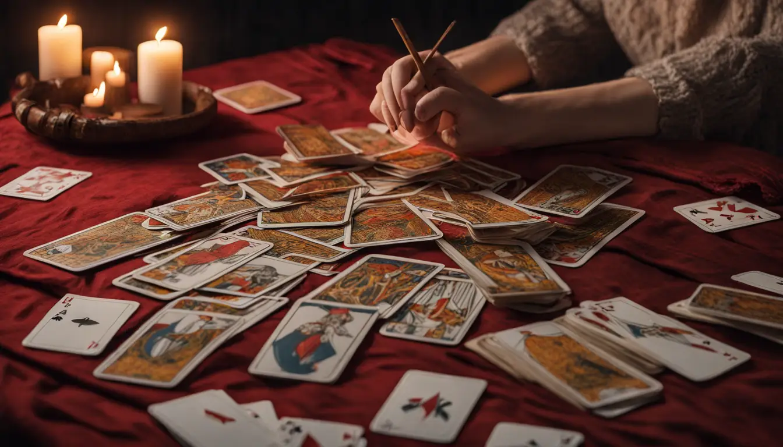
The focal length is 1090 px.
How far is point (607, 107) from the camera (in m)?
1.043
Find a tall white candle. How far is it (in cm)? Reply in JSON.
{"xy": [161, 74], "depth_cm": 111.3}
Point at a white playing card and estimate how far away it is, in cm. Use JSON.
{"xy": [671, 340], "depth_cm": 77.3}
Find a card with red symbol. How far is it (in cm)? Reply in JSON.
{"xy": [725, 213], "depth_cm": 94.1}
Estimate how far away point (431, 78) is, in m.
1.010
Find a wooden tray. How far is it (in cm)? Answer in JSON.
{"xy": [77, 127], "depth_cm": 102.1}
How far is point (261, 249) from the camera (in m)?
0.861
